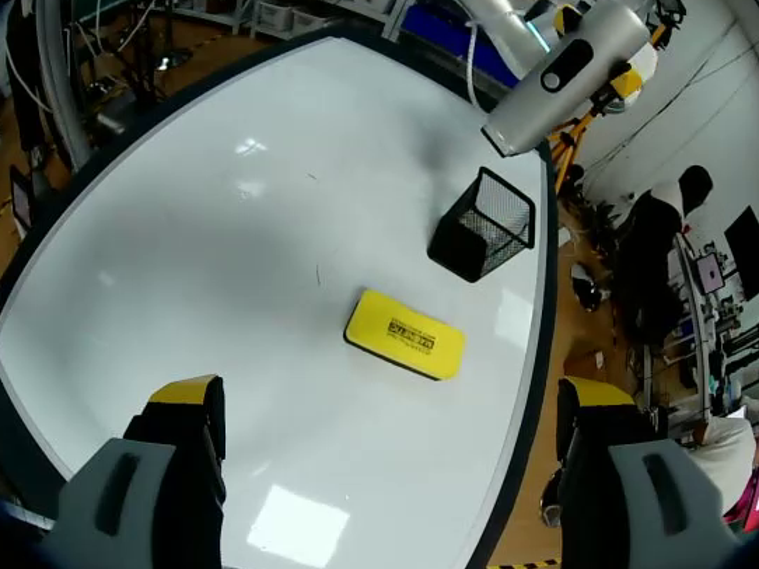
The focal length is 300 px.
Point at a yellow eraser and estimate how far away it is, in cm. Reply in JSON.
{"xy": [385, 328], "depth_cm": 25.2}
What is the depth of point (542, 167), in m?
0.58
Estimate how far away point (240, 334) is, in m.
0.23
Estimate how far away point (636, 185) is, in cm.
198.0
